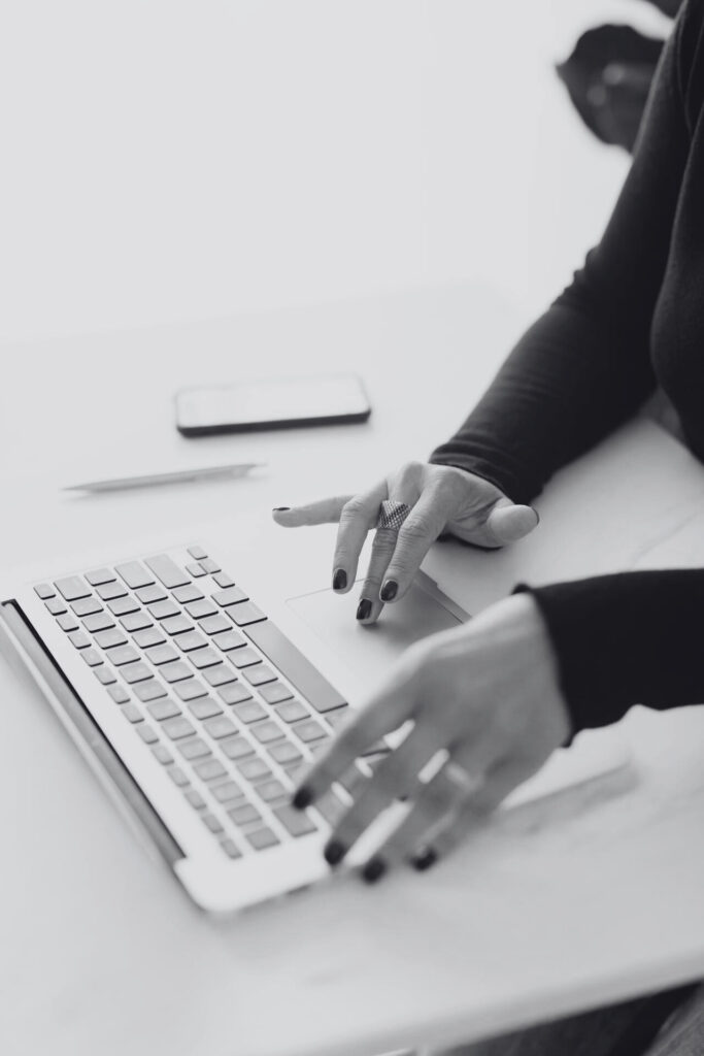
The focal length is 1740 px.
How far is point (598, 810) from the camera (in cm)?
98.2
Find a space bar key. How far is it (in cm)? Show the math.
Position in the image: (295, 666)
Opposite edges: (253, 623), (335, 707)
Size in pixels = sqrt((335 - 253)^2 + (707 - 623)^2) = 117 px
True size ≈ 7.1 cm
Depth = focal length * true size / size in pixels = 1740 * 7.1 / 117 = 105.6 cm
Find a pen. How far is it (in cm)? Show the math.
Position in the image: (165, 477)
Opposite edges: (61, 490), (262, 465)
Size in pixels = sqrt((262 - 61)^2 + (490 - 465)^2) = 203 px
True size ≈ 14.6 cm
Depth = focal length * true size / size in pixels = 1740 * 14.6 / 203 = 125.1 cm
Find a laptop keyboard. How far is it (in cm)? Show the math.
Position in the image: (209, 692)
Opposite edges: (98, 568), (326, 825)
Size in pixels = sqrt((326 - 98)^2 + (825 - 568)^2) = 344 px
True size ≈ 20.2 cm
Depth = focal length * true size / size in pixels = 1740 * 20.2 / 344 = 102.2 cm
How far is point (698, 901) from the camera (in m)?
0.93
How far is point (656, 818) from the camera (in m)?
0.98
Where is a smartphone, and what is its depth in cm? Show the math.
Position in the image: (272, 403)
Opposite edges: (177, 411), (365, 397)
Size in pixels = sqrt((365 - 177)^2 + (411 - 397)^2) = 189 px
True size ≈ 14.6 cm
Depth = focal length * true size / size in pixels = 1740 * 14.6 / 189 = 134.4 cm
